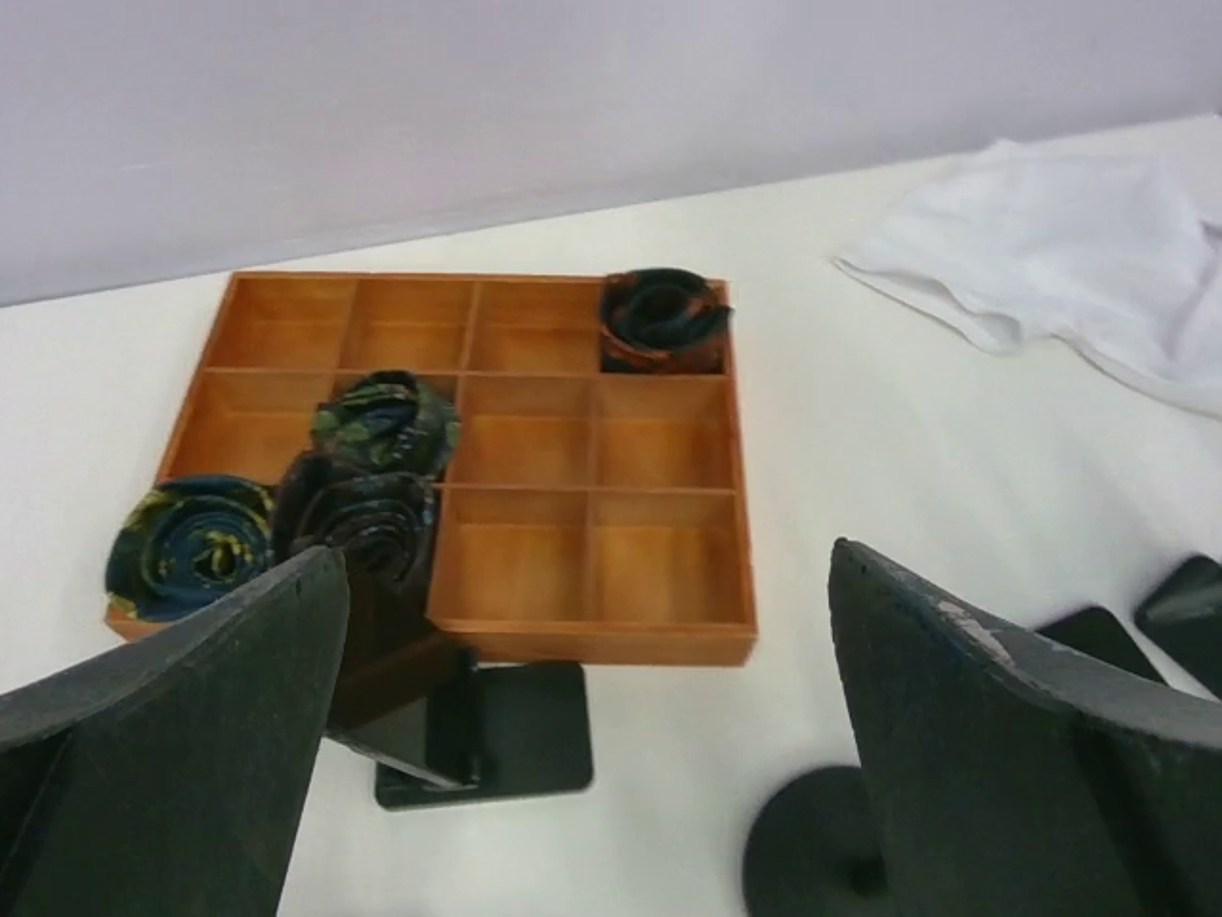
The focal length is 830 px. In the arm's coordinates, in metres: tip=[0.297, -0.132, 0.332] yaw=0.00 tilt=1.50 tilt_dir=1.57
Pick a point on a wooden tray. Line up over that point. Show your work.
Wooden tray: at (541, 533)
Going straight down, the gripper lands at: (589, 869)
Offset right in the image ≈ -0.030 m
Offset up in the image ≈ 0.188 m
Image right, in the arm's axes = (cos(yaw), sin(yaw)) = (cos(0.00), sin(0.00)) = (1.000, 0.000)
Image up, in the arm's axes = (-sin(yaw), cos(yaw)) = (0.000, 1.000)
Move = offset right × image right + offset up × image up = -0.030 × (1.000, 0.000) + 0.188 × (0.000, 1.000) = (-0.030, 0.188) m
Goal = tip + move = (0.297, -0.132) + (-0.030, 0.188) = (0.267, 0.056) m
Distance to move = √((-0.030)² + 0.188²) = 0.190 m
Lined up before the move (within 0.02 m)? 0.190 ≥ 0.02, so no
